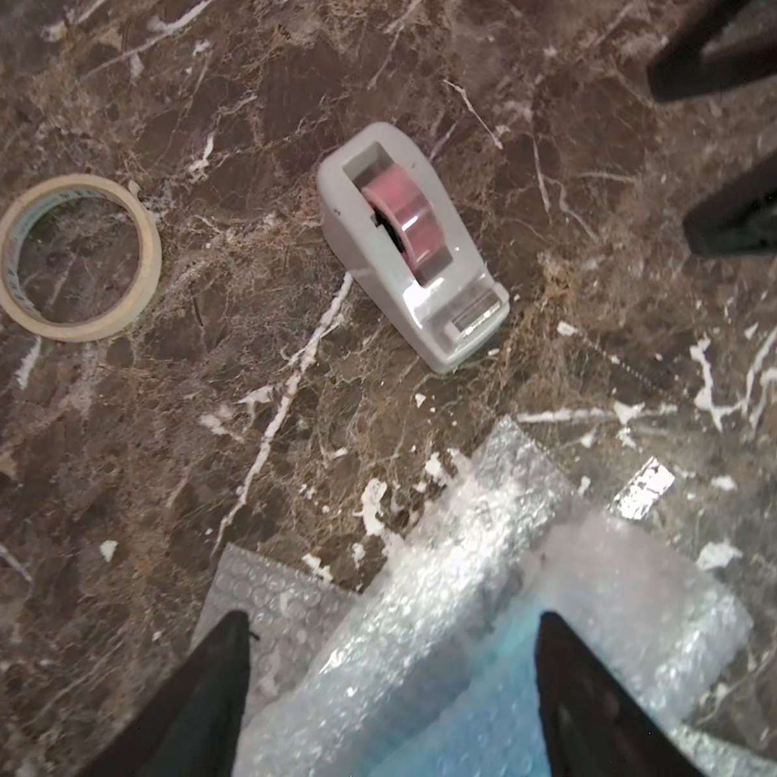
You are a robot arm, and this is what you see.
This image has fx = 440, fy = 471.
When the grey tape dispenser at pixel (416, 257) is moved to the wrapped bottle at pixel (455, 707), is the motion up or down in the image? down
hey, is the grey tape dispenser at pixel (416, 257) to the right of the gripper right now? yep
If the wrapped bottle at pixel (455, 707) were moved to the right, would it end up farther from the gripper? yep
